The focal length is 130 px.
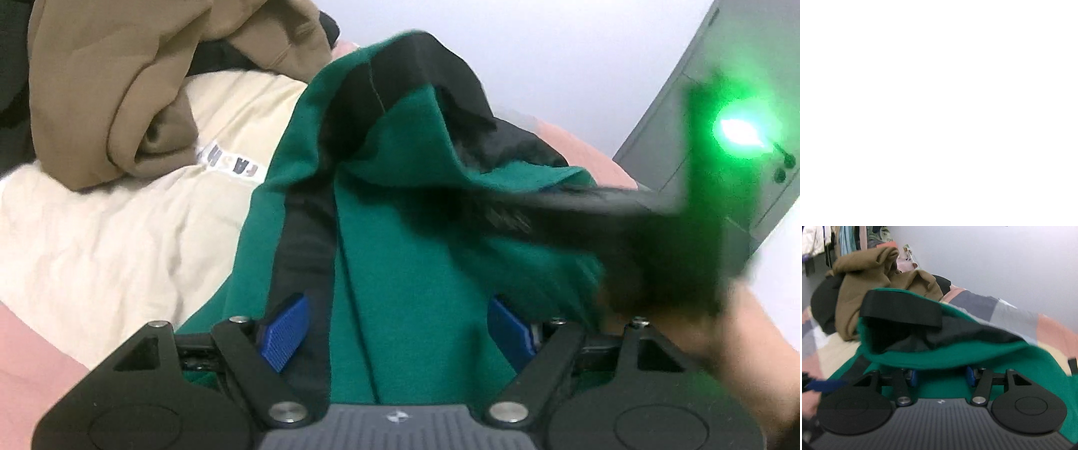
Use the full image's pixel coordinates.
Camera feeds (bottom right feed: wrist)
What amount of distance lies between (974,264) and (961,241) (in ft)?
1.01

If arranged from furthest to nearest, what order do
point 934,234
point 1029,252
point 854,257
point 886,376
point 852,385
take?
point 934,234 > point 1029,252 > point 854,257 > point 886,376 > point 852,385

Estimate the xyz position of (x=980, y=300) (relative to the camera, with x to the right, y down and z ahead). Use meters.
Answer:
(0.140, -0.119, 0.440)

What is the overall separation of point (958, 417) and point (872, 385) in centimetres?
5.6

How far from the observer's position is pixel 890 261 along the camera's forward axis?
14.26 inches

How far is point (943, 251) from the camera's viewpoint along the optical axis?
52.44 inches

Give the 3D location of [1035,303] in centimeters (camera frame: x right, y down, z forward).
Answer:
(109.6, -34.4, 116.5)

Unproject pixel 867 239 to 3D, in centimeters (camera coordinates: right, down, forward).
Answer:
(-90.8, -113.9, 104.4)

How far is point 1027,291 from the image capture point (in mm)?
1159

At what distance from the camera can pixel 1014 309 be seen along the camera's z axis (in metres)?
0.38

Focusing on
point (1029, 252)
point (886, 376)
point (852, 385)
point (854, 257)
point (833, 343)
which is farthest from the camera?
point (1029, 252)

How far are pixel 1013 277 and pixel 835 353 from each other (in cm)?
153.9

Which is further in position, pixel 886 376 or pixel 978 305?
pixel 978 305

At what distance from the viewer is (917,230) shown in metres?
1.26

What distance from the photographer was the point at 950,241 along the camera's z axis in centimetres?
121.5

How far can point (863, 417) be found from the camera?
3.8 cm

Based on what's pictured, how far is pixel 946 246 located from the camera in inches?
50.00

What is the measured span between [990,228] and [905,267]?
1.09 m

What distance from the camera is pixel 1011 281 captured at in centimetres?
119.4

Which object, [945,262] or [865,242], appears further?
[945,262]

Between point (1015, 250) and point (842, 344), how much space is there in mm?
1530

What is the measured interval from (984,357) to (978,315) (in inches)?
11.46

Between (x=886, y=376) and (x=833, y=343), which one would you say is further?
(x=833, y=343)
